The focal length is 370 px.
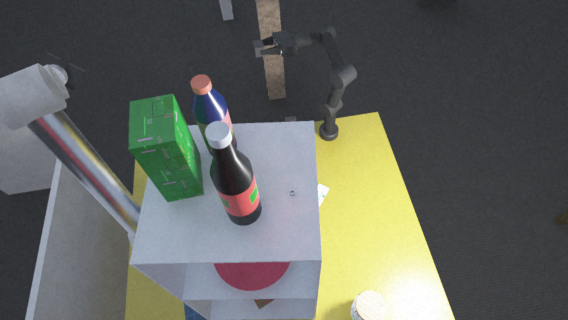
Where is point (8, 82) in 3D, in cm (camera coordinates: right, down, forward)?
(-48.5, -13.7, 65.9)

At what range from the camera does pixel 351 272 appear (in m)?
1.150

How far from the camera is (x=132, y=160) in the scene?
233.3 cm

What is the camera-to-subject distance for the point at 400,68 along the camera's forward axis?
2.616m

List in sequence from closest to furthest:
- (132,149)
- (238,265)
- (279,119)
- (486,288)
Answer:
(132,149)
(238,265)
(486,288)
(279,119)

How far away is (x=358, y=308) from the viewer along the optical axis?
0.995 metres

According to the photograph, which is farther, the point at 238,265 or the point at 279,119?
the point at 279,119

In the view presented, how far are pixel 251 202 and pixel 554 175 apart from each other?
87.27 inches

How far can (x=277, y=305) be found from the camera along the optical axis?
1.105 meters

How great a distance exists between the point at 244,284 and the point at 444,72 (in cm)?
228.3

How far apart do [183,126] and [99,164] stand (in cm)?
36.8

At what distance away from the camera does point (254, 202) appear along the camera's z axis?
23.10 inches

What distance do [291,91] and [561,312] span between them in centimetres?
189.9

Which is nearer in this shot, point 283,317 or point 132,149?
point 132,149

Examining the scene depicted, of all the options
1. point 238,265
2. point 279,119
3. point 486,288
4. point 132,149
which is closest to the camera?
point 132,149

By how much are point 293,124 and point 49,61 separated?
86.4cm

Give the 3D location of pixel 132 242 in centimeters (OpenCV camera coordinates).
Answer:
(-44.2, 24.2, 109.4)

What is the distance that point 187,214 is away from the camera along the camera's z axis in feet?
2.131

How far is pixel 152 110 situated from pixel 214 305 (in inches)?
29.77

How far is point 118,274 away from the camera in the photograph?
1.463 m

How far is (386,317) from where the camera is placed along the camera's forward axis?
1.078m

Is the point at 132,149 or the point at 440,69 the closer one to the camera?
the point at 132,149

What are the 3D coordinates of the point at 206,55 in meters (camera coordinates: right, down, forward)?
(-0.579, -0.778, 2.790)
